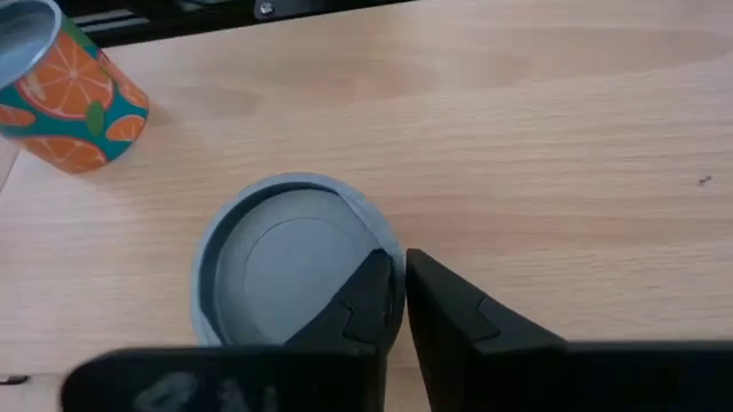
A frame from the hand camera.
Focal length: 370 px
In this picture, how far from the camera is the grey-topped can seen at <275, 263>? The depth is 0.114 m.
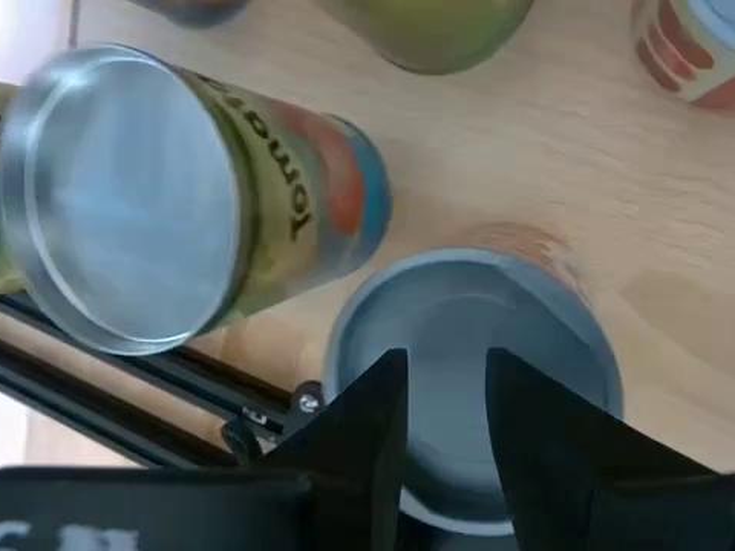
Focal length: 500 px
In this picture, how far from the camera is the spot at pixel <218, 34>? The depth is 0.204 m.
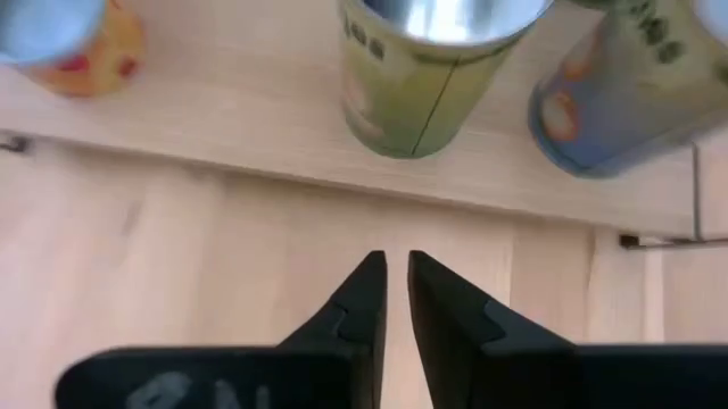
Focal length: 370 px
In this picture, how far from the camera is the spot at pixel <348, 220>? The depth is 0.229 m.
